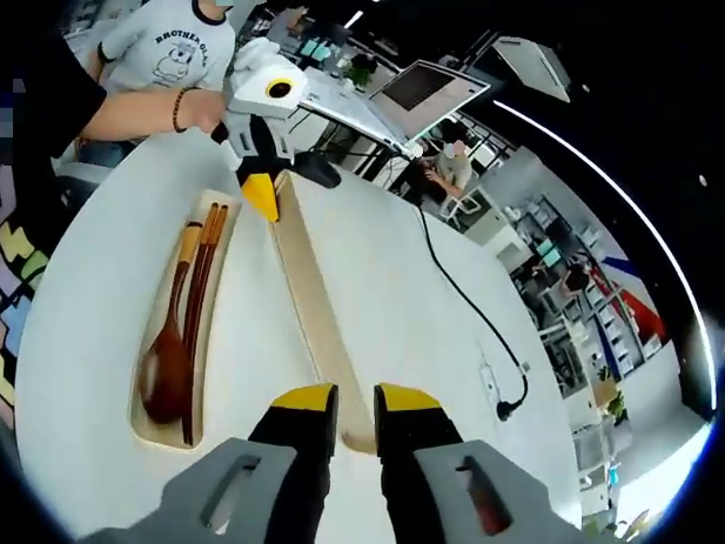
Of the two, the long pale wooden lid @ column 311, row 303 and the open laptop @ column 425, row 92, which one is farther back? Answer in a sentence.
The open laptop sits farther back.
Determine the additional camera distance of the white table @ column 384, row 286 over the dark wooden spoon @ column 161, row 368. Tell me briefly.
Roughly 0.228m farther from the camera.
Find the distance between point column 407, row 86 and the camera. Tell me briefly.
Roughly 0.529m.
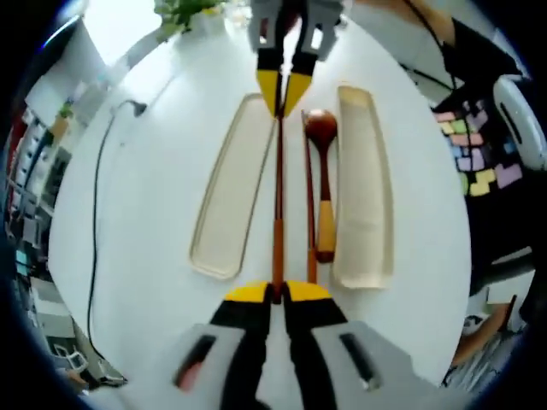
Of the two, the round white table @ column 145, row 213 and point column 384, row 213, which one is farther back? Answer in a sentence.
The round white table @ column 145, row 213 sits farther back.
Find the distance between point column 254, row 54 and the camera. Tell me briefly.
Roughly 0.302m.
